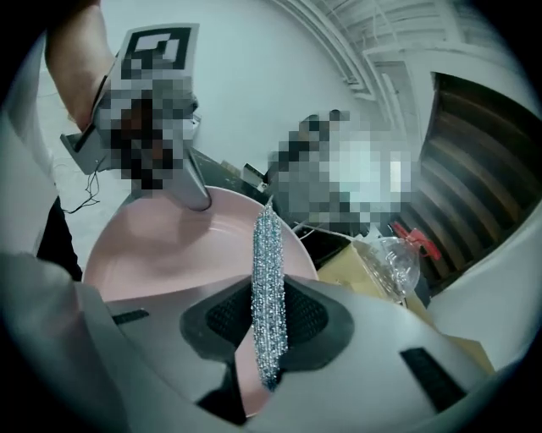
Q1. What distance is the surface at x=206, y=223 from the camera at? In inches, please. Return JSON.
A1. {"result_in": 5.9}

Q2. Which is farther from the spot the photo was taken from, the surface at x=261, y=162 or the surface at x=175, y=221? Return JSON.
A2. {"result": "surface at x=261, y=162"}

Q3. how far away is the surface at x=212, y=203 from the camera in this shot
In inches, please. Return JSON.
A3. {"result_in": 5.8}

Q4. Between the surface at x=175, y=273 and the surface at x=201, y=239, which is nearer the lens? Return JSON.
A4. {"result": "surface at x=175, y=273"}

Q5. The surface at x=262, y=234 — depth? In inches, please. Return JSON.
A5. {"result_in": 3.7}

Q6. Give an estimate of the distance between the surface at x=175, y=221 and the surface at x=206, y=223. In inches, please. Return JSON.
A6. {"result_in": 1.4}

